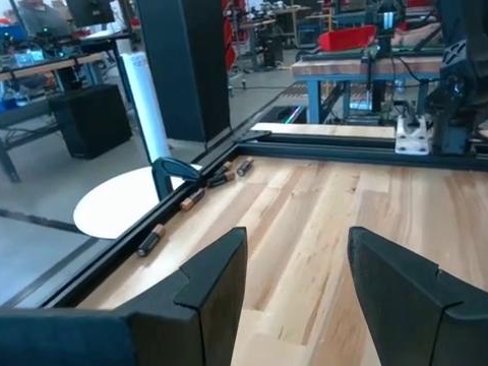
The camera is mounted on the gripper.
If the gripper sweeps from the far left of the camera view to the far right, does it pass the small copper-tipped dark cylindrical battery at (151, 240) before or after passing its current position?
before
Turning the photo upside down by flipping it top to bottom, on which side would the small copper-tipped dark cylindrical battery at (151, 240) appear, right or left?
left
